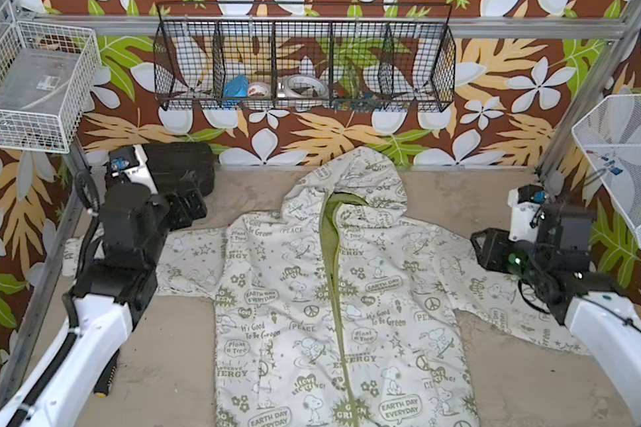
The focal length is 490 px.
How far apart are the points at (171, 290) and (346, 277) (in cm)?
36.5
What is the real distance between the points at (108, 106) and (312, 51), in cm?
49.5
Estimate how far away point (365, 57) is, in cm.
99.3
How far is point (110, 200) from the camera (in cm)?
59.8
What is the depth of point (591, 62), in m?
1.035
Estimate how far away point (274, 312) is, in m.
0.960
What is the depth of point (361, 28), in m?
0.942
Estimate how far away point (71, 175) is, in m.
1.230
